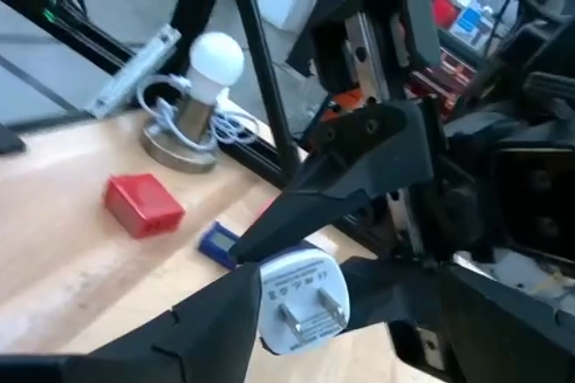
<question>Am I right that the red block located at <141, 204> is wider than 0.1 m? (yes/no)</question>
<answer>no</answer>
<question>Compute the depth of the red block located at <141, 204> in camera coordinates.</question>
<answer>0.324 m</answer>
